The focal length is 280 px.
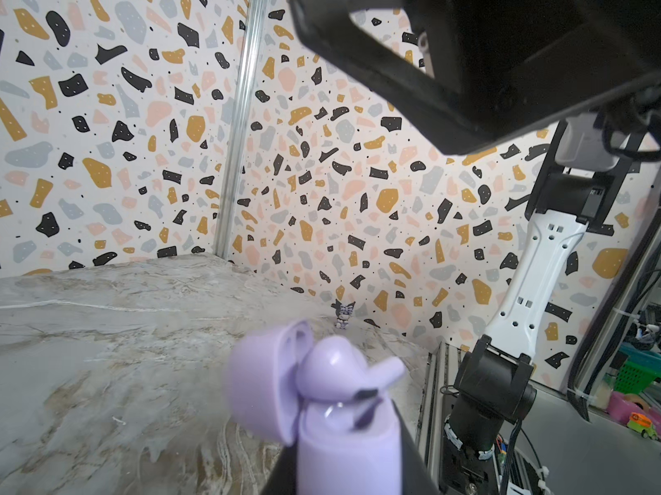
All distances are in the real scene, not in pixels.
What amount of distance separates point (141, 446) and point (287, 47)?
0.895 metres

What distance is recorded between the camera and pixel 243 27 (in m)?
0.814

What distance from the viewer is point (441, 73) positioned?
10.1 cm

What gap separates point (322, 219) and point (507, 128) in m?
0.730

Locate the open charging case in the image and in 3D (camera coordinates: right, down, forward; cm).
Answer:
(342, 454), at (0.3, 4.4, 6.2)

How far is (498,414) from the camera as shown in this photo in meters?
0.339

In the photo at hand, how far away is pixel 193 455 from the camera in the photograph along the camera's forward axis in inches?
11.49

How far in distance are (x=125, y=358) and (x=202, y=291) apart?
0.249 metres

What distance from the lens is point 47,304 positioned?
1.540 feet

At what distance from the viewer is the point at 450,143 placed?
10.5cm

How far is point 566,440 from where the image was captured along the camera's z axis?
449mm

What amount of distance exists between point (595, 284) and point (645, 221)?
5.71 inches

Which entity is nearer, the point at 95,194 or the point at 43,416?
the point at 43,416

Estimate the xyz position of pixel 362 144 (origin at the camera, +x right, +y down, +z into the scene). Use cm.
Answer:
(9.0, -25.8, 76.7)

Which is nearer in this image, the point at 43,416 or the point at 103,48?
the point at 43,416

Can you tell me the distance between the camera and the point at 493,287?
0.658 metres

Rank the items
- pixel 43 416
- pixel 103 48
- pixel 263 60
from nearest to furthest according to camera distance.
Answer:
pixel 43 416, pixel 103 48, pixel 263 60

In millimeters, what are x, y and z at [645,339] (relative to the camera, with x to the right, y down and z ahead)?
(804, 218, 651)
